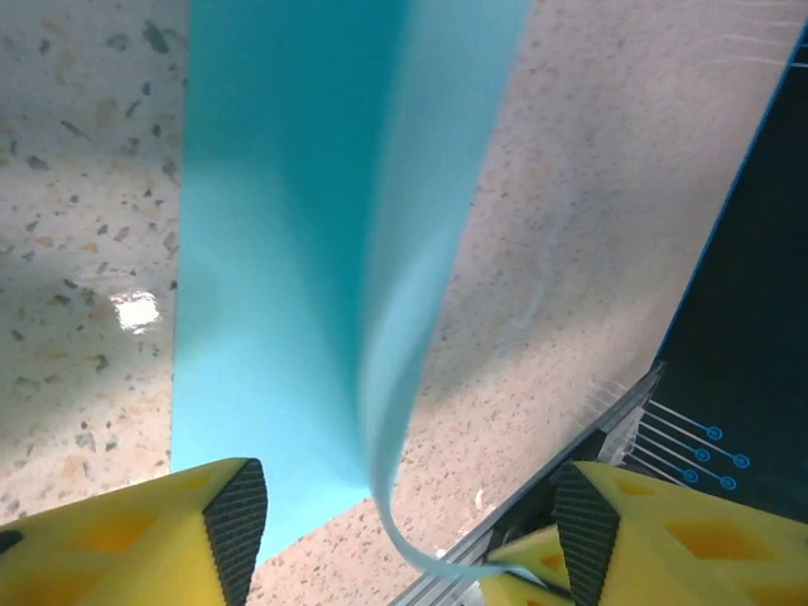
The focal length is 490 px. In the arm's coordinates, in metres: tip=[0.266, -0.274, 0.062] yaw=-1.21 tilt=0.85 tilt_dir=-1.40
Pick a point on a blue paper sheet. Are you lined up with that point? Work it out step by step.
Blue paper sheet: at (304, 89)
Where the gripper would land if lowered straight down: (249, 354)
Gap right in the picture ≈ 0.025 m
Gap up in the picture ≈ 0.059 m
Picture right, in the arm's axes = (cos(yaw), sin(yaw)) = (cos(-1.21), sin(-1.21)) = (0.353, -0.936)
Picture up, in the arm's axes = (-sin(yaw), cos(yaw)) = (0.936, 0.353)
Move = gap right × picture right + gap up × picture up = 0.025 × (0.353, -0.936) + 0.059 × (0.936, 0.353) = (0.064, -0.003) m
New position = tip + move = (0.266, -0.274) + (0.064, -0.003) = (0.330, -0.277) m
Length of the move = √(0.064² + (-0.003)²) = 0.064 m
Lined up (within 0.02 m)? 0.064 ≥ 0.02, so no
